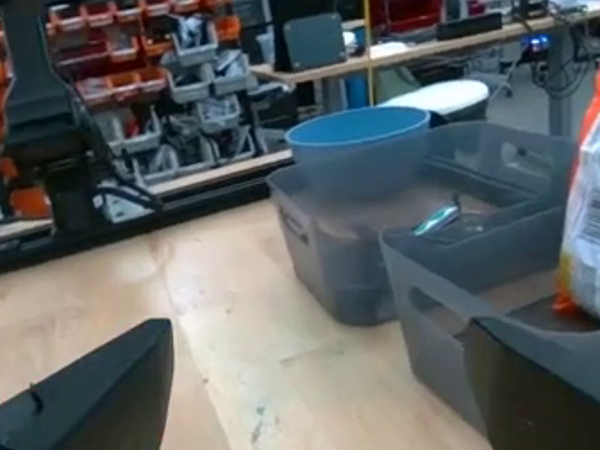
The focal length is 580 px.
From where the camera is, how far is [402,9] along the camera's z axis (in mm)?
4746

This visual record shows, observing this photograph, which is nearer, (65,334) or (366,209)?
(65,334)

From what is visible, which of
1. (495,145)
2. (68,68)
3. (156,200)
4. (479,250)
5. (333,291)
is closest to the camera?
(479,250)

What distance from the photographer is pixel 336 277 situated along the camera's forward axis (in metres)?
0.375

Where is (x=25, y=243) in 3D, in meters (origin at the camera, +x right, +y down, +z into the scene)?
(-0.295, 0.020, 0.597)

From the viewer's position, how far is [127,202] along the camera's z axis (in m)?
0.637

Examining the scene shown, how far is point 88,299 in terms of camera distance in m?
0.490

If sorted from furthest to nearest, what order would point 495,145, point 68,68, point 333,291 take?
point 68,68
point 495,145
point 333,291

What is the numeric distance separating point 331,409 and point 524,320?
0.432 feet

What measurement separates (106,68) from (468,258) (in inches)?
80.99

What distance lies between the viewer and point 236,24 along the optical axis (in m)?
2.181

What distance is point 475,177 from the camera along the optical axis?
20.34 inches

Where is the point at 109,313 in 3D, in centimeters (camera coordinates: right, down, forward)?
(-15.6, 7.2, 45.9)

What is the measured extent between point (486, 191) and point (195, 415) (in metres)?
0.319

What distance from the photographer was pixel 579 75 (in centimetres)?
278.2

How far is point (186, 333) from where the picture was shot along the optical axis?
41.0cm

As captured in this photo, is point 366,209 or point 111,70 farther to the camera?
point 111,70

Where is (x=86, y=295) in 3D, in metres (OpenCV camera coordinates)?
(-0.189, 0.062, 0.495)

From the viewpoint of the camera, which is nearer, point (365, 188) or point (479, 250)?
point (479, 250)

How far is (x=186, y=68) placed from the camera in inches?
84.64

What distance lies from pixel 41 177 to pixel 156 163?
167.5 cm

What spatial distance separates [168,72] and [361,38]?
0.814 m

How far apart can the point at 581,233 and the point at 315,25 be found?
6.754ft
